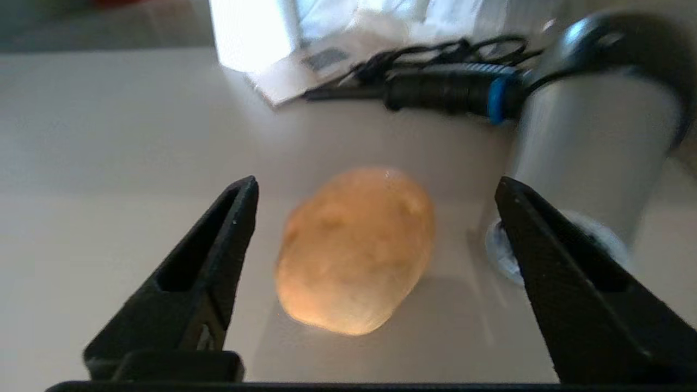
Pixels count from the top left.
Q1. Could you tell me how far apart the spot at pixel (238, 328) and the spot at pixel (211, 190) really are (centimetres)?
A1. 10.8 cm

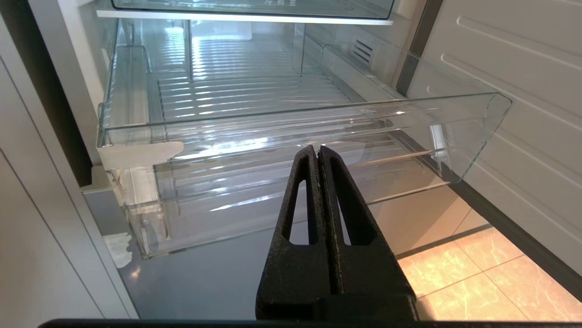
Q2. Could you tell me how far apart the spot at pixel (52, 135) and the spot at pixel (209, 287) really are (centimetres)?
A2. 44.6 cm

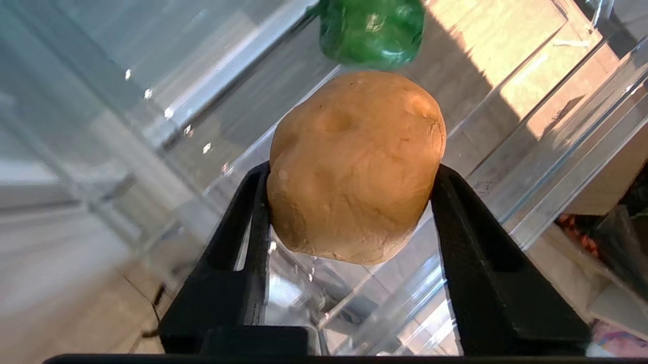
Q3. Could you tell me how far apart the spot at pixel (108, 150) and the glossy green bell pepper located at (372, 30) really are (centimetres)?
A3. 23.8 cm

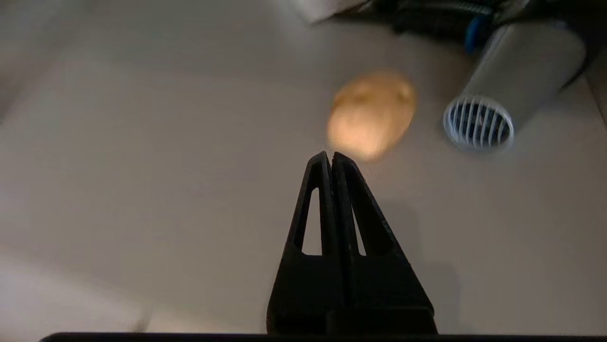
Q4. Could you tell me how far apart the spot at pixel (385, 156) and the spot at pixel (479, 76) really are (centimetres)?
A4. 8.9 cm

